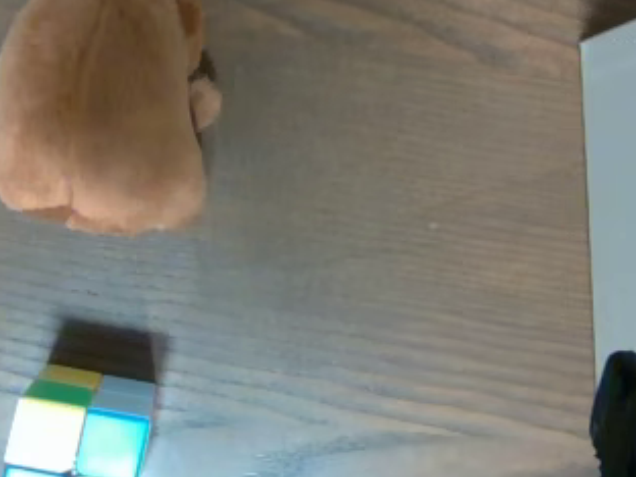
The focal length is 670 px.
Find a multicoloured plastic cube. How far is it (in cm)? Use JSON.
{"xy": [84, 416], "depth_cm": 25.4}
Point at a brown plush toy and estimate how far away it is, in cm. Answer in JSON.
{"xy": [92, 160], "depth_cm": 22.8}
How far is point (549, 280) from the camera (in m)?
0.329
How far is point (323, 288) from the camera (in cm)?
31.5
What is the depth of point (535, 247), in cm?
33.0
